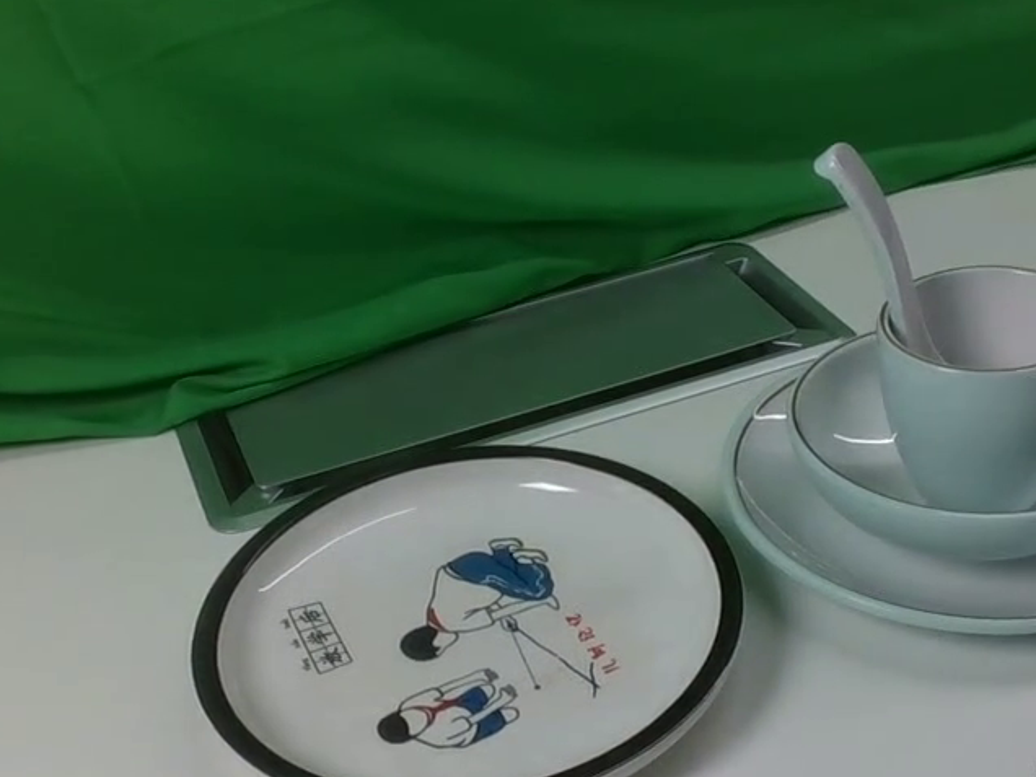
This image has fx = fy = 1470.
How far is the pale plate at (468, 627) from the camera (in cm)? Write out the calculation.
Real span: about 18.5 cm
Edge pixels: (197, 687), (739, 588)
Apparent span = sqrt((739 - 197)^2 + (687 - 588)^2) = 551 px
Depth = focal length * real span / apparent span = 1470 * 18.5 / 551 = 49.4 cm
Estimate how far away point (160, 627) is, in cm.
55.0
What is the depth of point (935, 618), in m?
0.494
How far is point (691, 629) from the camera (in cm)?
50.6
